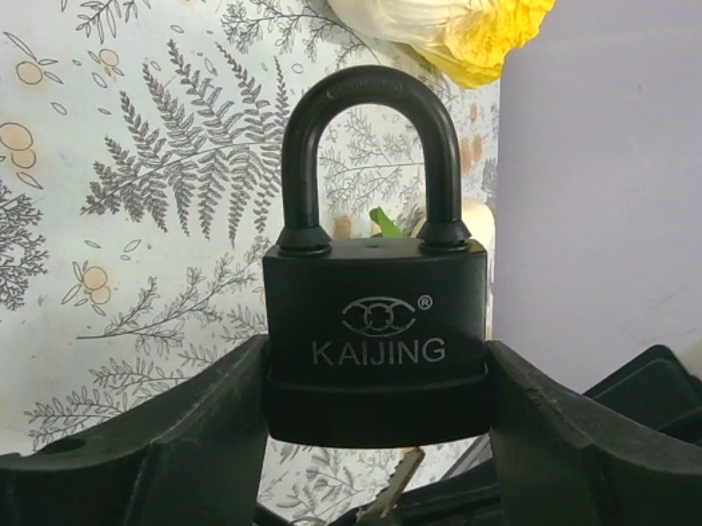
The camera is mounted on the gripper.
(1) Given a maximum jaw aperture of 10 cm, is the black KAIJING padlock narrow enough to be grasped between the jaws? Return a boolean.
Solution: True
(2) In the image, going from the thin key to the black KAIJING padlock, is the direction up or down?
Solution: Up.
